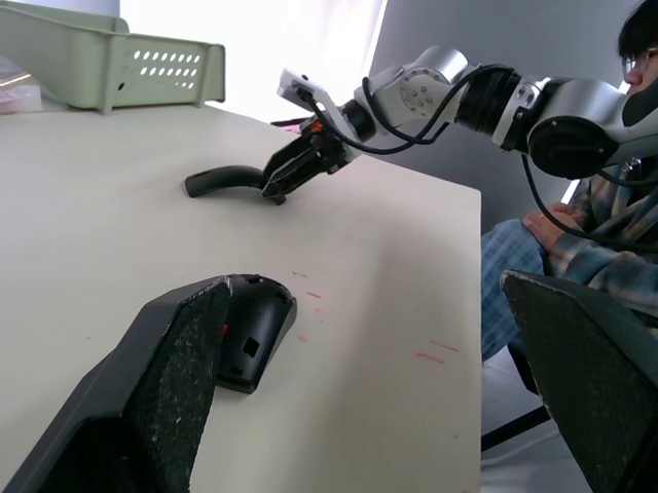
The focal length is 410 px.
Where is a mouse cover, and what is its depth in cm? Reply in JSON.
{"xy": [223, 181], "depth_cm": 42.9}
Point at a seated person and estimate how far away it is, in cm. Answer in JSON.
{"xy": [588, 261], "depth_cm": 81.5}
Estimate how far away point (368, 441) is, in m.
0.209
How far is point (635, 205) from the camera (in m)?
0.799
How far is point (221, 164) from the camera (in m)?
0.512
